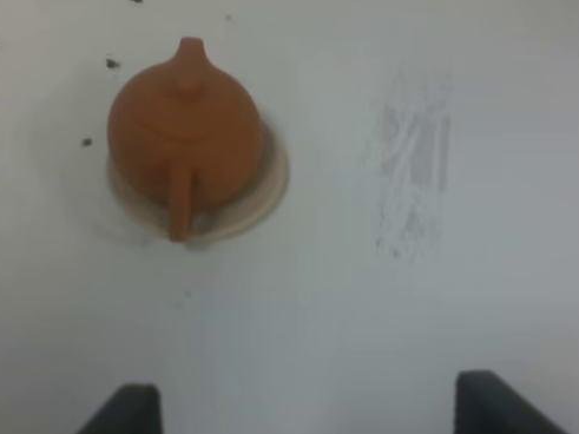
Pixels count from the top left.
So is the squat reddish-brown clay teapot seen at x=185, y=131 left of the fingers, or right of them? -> Confirmed: left.
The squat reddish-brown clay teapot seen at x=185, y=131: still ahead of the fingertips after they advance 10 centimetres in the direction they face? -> Yes
